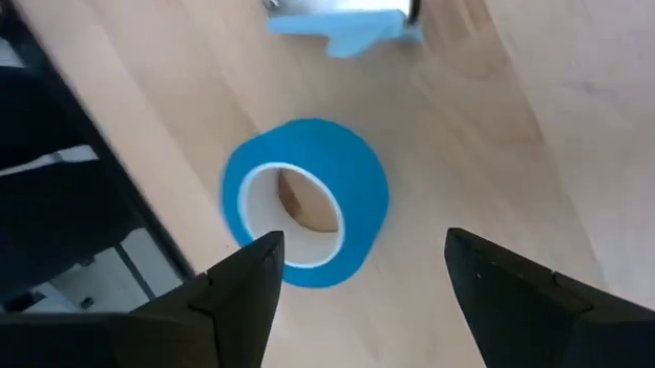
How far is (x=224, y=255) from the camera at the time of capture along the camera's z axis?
184mm

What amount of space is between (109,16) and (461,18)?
15.2 cm

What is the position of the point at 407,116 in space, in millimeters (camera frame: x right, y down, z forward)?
(28, -23, 117)

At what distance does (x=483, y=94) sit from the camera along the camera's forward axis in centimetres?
10.5

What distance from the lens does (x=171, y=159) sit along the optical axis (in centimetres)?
17.4

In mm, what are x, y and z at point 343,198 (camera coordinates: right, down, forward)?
(5, 5, 108)

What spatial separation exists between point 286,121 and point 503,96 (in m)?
0.079

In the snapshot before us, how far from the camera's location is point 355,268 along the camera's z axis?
118 millimetres

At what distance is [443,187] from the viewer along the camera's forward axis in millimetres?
121

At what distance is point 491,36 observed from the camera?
0.099 metres

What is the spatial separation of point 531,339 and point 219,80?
137 millimetres

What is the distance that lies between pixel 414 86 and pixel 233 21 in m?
0.074

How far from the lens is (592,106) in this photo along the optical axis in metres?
0.095

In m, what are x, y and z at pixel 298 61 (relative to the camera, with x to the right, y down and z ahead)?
(-0.011, -0.045, 0.126)

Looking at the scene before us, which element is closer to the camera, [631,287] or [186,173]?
[631,287]

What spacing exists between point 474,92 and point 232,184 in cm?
8.8

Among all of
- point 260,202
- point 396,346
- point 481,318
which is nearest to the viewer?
point 481,318

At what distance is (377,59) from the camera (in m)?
0.114

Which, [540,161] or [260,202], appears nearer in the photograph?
[540,161]

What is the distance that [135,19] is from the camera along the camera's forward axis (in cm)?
15.0

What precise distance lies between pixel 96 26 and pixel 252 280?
158 millimetres

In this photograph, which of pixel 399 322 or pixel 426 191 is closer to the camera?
pixel 426 191

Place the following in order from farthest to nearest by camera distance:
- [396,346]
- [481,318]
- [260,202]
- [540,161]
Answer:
1. [396,346]
2. [260,202]
3. [540,161]
4. [481,318]
